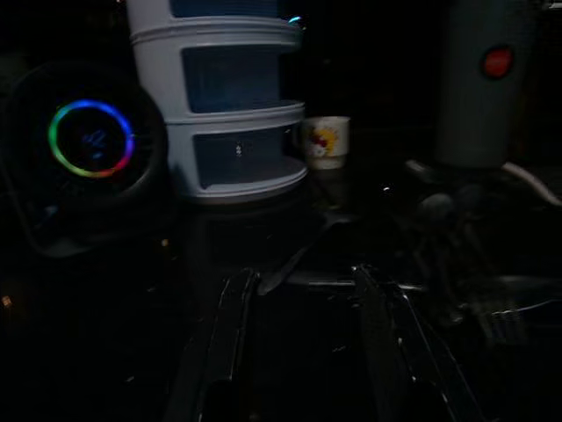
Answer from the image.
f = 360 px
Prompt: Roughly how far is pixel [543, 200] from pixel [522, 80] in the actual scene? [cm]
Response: 21.4 centimetres.

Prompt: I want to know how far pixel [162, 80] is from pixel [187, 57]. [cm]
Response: 4.2 centimetres.

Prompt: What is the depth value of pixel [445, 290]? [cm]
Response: 25.0 centimetres.

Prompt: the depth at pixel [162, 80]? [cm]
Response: 43.0 centimetres.

